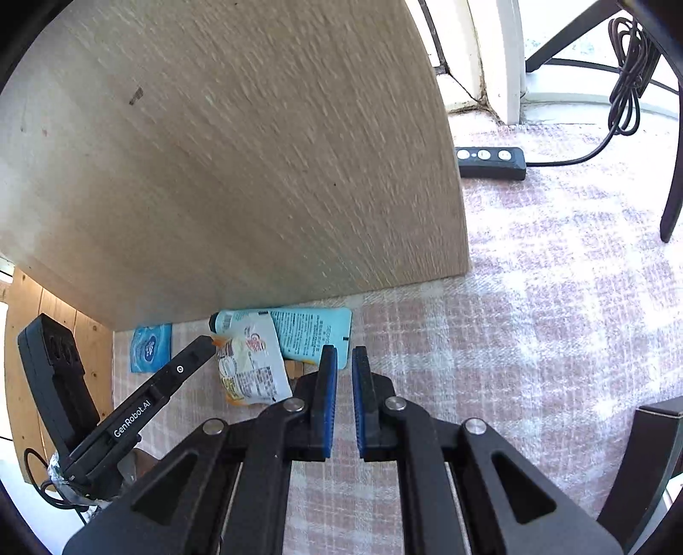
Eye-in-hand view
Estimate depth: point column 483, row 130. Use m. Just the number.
0.16
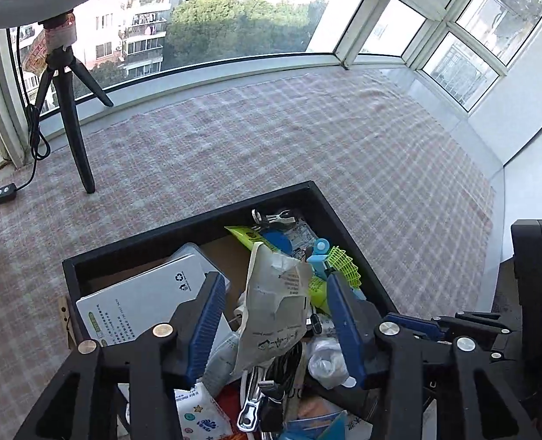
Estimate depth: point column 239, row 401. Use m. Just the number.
0.20
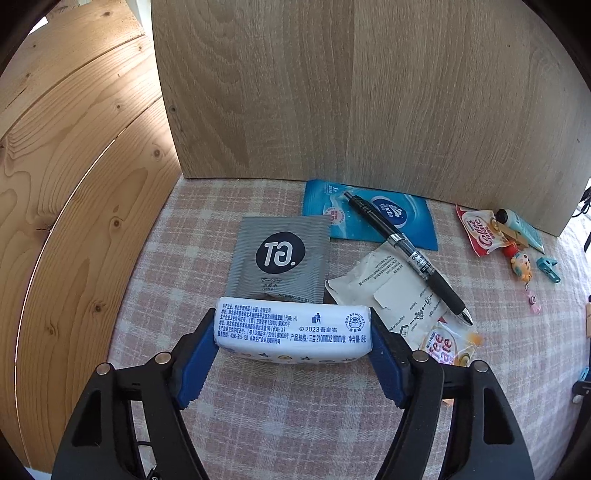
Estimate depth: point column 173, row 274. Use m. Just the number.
0.25
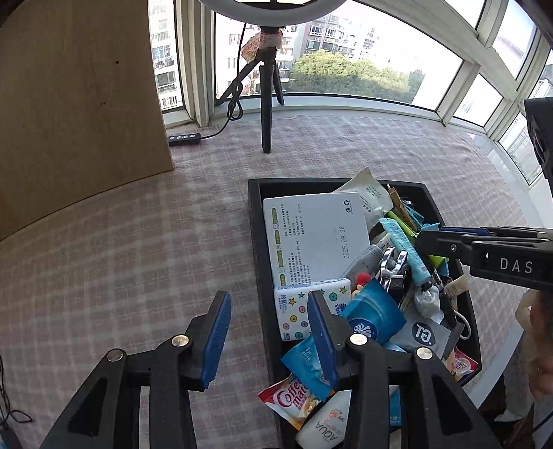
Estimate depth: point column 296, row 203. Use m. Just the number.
0.26
